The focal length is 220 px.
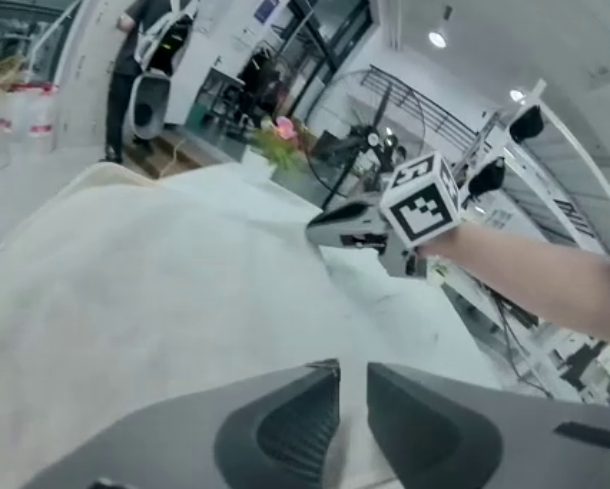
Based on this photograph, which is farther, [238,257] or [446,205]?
[238,257]

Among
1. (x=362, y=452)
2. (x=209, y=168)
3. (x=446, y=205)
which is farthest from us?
(x=209, y=168)

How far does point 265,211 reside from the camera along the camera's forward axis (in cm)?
41.3

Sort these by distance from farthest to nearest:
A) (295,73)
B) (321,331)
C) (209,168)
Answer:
(295,73)
(209,168)
(321,331)

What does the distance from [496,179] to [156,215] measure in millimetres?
1351

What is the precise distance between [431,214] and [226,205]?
0.30 meters

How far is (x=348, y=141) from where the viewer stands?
46.92 inches

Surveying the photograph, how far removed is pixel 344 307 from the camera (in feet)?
0.91

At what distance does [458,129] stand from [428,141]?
105.0 cm

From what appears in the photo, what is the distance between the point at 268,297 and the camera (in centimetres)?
23.3

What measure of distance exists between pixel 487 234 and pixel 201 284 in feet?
1.09

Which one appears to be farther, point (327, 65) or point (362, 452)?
point (327, 65)

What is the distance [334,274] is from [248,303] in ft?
0.53

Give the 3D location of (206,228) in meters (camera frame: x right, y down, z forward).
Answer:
(-0.129, -0.021, 0.282)

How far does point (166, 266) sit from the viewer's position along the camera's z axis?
0.20 meters

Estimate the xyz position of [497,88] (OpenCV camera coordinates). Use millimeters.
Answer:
(5103, -4657, 3890)

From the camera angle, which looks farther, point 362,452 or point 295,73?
point 295,73

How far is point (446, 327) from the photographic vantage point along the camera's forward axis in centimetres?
36.4

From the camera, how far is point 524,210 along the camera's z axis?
4.061 ft

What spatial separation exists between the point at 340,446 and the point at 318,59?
629.7 centimetres

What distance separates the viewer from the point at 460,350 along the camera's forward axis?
31.3cm

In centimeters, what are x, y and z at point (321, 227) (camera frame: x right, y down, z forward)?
(2.2, -2.3, 29.3)

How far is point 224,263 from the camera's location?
0.807 feet
